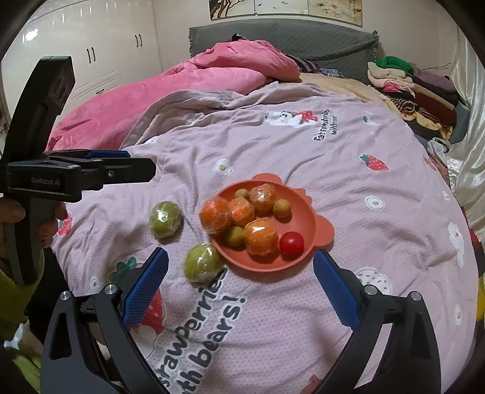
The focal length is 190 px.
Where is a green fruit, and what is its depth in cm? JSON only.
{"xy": [165, 218], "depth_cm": 23.3}
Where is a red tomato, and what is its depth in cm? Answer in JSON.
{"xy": [292, 244], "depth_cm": 19.4}
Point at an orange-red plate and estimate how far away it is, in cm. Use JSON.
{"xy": [315, 229], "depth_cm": 20.7}
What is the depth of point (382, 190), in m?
0.245
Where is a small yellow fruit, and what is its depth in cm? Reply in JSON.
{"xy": [282, 208], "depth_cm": 24.3}
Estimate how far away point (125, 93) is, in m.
0.418
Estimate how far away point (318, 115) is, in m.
0.501
